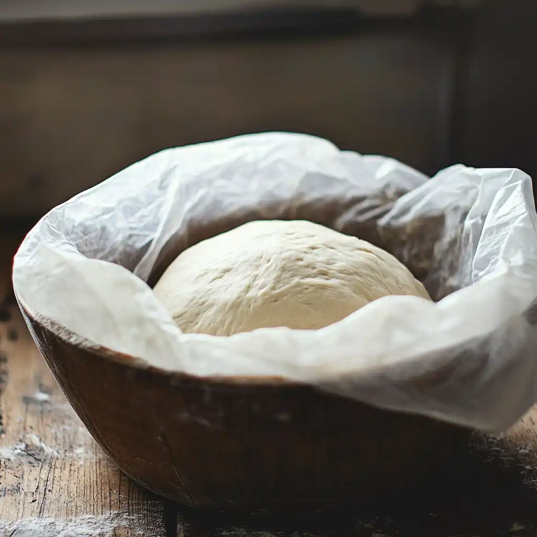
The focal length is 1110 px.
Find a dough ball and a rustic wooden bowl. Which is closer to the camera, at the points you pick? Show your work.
Dough ball: at (278, 278), depth ≈ 75.5 cm
Rustic wooden bowl: at (245, 412), depth ≈ 62.6 cm
Depths: 62.6 < 75.5
Closer: rustic wooden bowl
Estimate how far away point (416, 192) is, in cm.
91.4
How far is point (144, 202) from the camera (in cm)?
88.1
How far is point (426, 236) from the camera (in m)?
0.90
